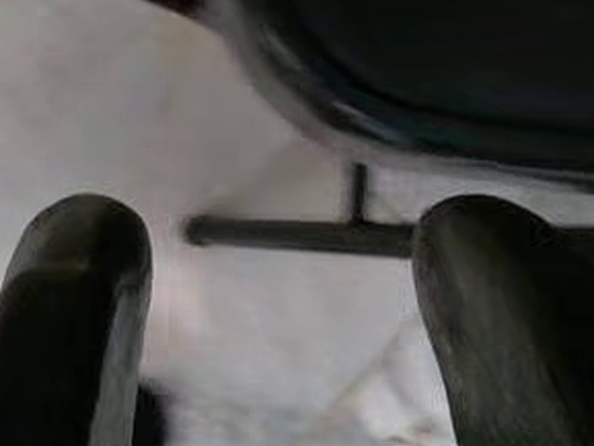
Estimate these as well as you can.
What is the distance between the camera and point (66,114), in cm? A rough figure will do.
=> 63 cm
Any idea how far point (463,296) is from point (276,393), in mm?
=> 574 mm
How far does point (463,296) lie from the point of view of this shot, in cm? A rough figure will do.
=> 9 cm
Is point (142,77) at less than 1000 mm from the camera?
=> yep
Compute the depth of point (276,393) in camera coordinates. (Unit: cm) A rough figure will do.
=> 65 cm
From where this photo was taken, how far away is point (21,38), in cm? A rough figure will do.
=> 62 cm
